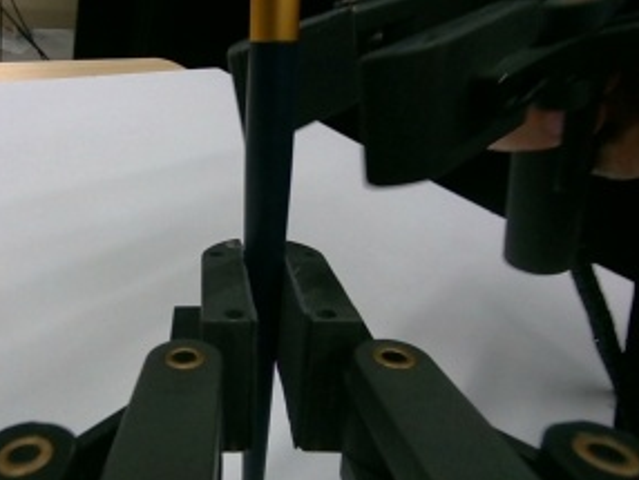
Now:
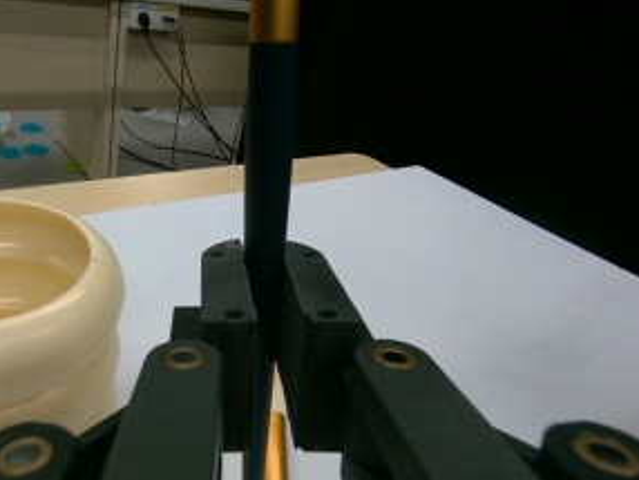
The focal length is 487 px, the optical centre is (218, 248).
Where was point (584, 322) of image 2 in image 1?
[338, 198]
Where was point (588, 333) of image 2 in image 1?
[339, 207]
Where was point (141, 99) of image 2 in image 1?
out of view
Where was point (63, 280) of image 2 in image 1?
out of view
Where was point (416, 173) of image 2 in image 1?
[214, 75]
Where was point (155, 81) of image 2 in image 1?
out of view
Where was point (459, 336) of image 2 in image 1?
[210, 211]
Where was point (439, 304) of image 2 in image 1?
[197, 185]
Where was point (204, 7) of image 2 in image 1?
out of view
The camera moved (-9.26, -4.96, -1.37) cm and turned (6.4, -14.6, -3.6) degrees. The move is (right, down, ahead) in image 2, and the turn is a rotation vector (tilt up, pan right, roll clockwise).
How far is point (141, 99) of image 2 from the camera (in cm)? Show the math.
Match in image 1: out of view, so can't triangulate
Depth by eye ≈ 171.7 cm
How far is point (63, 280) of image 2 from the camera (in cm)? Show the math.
Match in image 1: out of view, so can't triangulate
Depth by eye ≈ 22.5 cm
